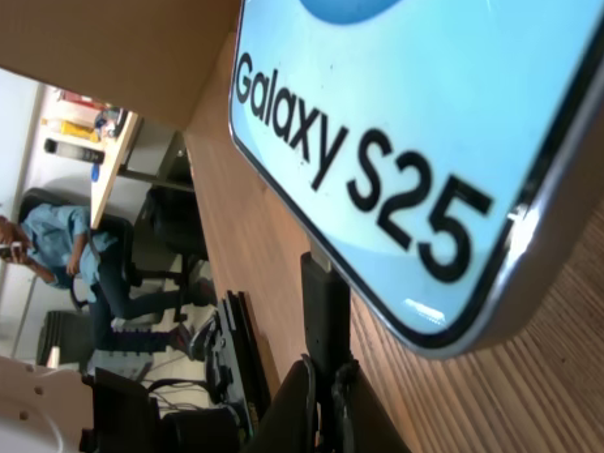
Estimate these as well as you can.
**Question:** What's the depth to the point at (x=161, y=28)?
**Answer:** 63.3cm.

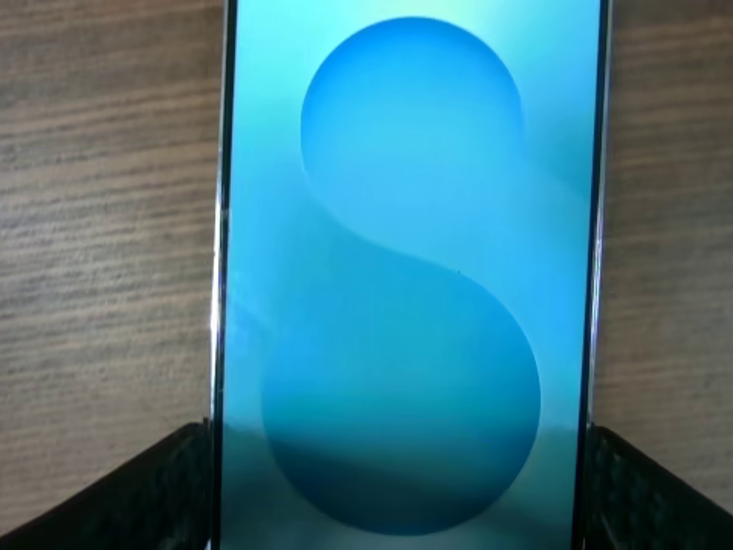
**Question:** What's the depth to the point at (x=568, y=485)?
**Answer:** 8.8cm.

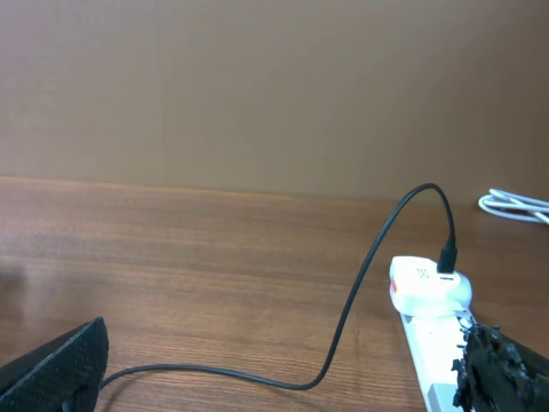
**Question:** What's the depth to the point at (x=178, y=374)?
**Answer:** 30.2cm.

